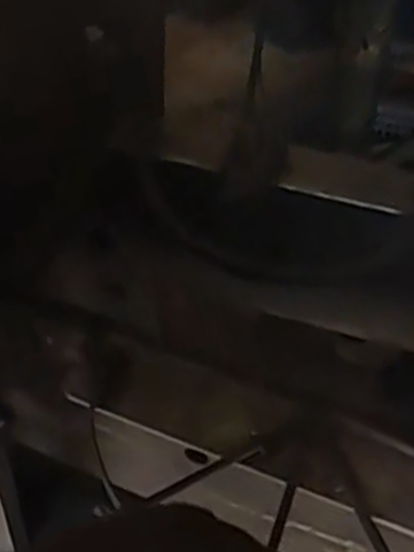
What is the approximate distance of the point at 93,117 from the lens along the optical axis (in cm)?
60.2

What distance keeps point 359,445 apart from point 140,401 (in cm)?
11.9

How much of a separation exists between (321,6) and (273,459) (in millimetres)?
1734

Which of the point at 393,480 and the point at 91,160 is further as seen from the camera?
the point at 91,160

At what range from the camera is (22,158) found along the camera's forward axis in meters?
0.60

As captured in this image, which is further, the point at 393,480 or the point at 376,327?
the point at 376,327

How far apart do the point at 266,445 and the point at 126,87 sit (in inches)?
11.71

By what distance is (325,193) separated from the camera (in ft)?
1.90

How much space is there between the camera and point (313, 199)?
58.0 centimetres

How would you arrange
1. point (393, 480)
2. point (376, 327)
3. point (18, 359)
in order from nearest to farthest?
point (393, 480) → point (18, 359) → point (376, 327)

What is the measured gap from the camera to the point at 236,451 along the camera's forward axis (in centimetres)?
43.2

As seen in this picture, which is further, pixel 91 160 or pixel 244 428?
pixel 91 160

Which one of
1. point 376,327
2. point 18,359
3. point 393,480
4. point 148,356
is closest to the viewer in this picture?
point 393,480

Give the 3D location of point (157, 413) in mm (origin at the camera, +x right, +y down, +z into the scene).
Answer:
(-27, 75, 444)

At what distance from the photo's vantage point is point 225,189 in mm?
586

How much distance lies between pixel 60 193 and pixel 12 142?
0.209 feet

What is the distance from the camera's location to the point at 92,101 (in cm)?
59.3

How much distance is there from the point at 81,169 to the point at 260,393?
0.26m

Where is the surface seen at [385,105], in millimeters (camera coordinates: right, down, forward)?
(454, -435, 2024)

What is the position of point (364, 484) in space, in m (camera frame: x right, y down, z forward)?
(0.080, 0.105, 0.419)

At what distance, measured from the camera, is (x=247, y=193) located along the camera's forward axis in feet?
1.93

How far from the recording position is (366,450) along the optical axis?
0.42 m

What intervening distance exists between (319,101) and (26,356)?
1.36 metres
